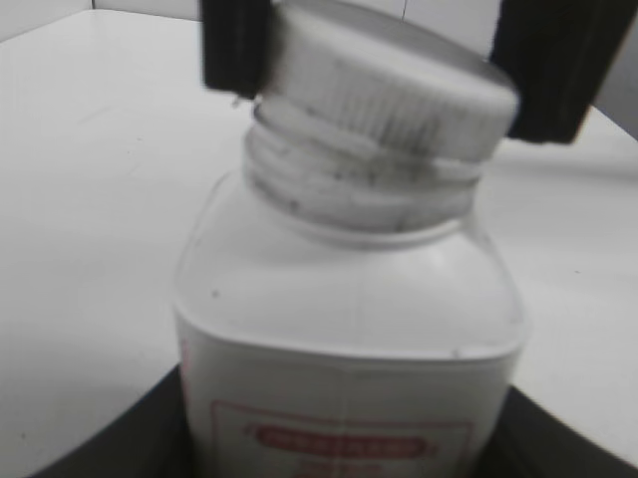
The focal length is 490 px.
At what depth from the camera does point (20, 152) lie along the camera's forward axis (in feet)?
0.978

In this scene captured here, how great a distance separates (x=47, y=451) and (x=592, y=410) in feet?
0.608

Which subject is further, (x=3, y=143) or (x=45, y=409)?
(x=3, y=143)

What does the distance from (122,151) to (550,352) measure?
0.873 ft

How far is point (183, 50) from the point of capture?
521mm

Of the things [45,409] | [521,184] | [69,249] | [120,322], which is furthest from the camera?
[521,184]

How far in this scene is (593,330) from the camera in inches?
8.68

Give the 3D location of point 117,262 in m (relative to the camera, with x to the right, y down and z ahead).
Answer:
(-0.091, 0.018, 0.223)

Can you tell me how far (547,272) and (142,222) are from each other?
21.0 cm

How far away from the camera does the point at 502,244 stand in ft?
0.890

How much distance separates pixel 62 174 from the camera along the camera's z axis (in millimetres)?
283

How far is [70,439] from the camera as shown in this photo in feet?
0.494

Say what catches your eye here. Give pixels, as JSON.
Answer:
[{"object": "cap", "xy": [384, 85]}]

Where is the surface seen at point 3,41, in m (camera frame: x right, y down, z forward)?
(-0.307, -0.177, 0.481)

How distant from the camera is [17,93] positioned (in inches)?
14.71

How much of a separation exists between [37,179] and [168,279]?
11.7 cm

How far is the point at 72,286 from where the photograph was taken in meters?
0.207

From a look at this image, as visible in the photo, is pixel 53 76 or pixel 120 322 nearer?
pixel 120 322
